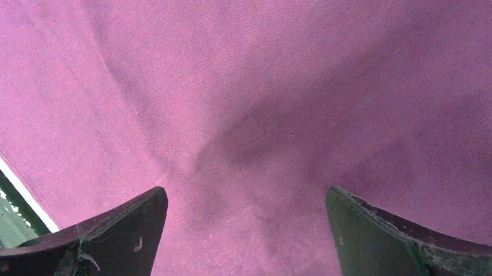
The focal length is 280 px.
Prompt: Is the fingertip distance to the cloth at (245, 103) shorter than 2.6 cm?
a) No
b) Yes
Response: a)

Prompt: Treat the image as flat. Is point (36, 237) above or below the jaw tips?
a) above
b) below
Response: b)

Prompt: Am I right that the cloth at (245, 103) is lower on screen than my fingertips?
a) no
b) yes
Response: a)

